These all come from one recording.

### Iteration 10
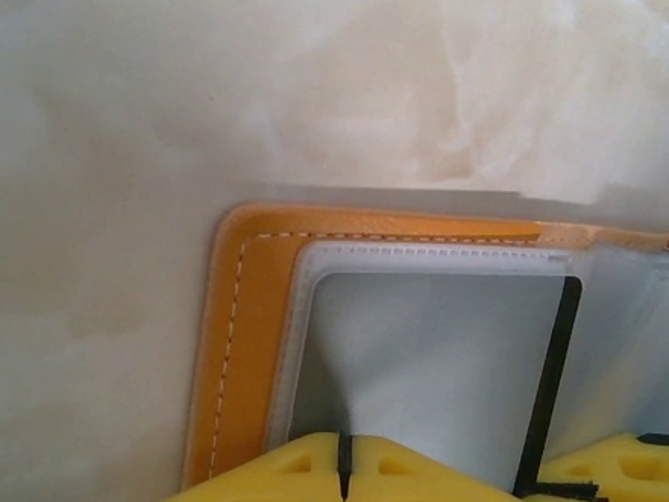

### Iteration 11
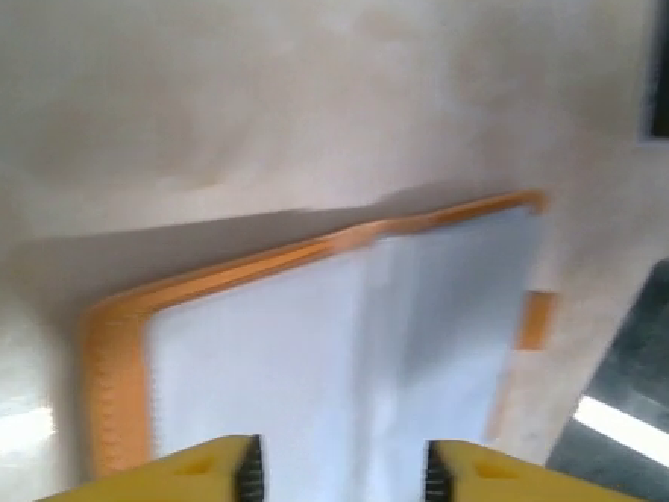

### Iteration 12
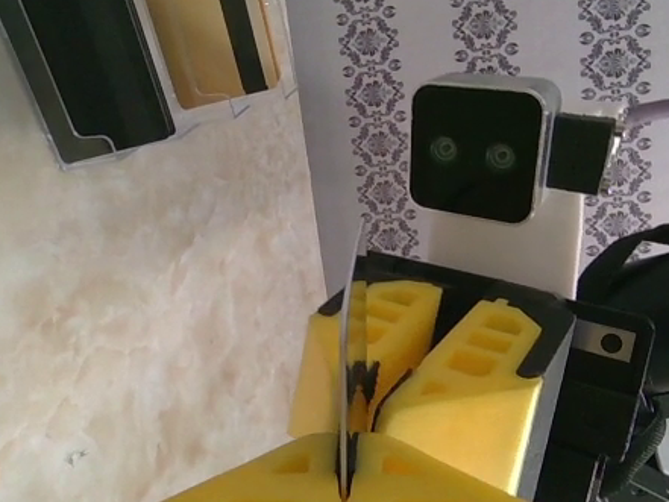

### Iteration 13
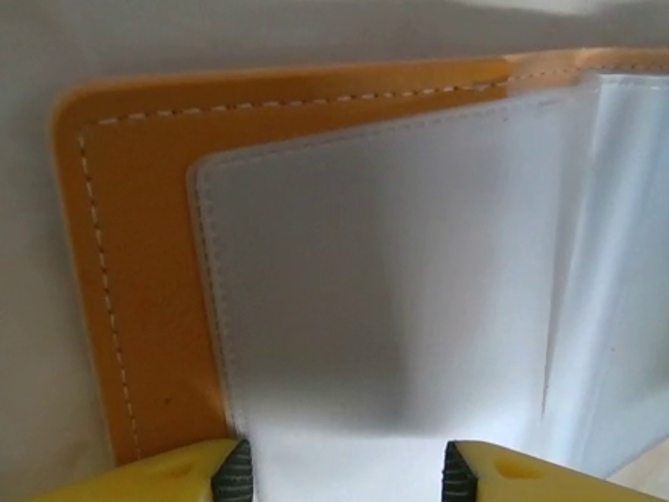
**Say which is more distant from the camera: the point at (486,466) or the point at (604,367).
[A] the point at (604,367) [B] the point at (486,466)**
A

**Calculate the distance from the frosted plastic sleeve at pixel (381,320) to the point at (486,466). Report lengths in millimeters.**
24 mm

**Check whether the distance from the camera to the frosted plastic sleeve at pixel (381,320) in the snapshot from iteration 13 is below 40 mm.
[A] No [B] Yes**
A

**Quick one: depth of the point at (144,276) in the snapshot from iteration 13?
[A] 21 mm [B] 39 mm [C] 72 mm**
C

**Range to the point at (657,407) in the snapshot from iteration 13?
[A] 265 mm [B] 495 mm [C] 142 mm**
C

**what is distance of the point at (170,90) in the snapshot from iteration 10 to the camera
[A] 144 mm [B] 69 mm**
B

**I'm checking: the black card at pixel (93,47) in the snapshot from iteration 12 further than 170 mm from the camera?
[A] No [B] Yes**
B

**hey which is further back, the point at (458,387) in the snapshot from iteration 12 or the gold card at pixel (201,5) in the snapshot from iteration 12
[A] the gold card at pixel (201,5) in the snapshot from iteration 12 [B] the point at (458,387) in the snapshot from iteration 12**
A

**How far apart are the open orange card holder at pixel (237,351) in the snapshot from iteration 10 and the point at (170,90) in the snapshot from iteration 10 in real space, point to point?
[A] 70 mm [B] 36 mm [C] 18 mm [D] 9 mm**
B

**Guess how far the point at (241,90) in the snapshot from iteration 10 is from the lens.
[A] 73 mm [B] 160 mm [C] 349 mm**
A

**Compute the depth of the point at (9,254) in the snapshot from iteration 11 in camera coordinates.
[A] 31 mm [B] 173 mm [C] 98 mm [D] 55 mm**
C

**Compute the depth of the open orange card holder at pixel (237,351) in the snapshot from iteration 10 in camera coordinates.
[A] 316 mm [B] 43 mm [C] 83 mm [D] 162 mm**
C

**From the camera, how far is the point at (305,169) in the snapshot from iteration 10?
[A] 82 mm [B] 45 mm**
A

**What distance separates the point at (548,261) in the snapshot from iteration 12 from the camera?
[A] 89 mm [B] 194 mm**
B

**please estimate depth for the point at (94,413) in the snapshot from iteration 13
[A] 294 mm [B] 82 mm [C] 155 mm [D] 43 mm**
B

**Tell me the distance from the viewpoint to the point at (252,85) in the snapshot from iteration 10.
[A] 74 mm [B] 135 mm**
A

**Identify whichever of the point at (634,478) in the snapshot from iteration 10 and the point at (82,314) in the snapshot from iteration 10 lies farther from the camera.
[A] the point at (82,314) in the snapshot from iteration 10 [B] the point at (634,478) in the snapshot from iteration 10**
B

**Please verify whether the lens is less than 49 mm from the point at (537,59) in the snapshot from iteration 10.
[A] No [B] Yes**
A

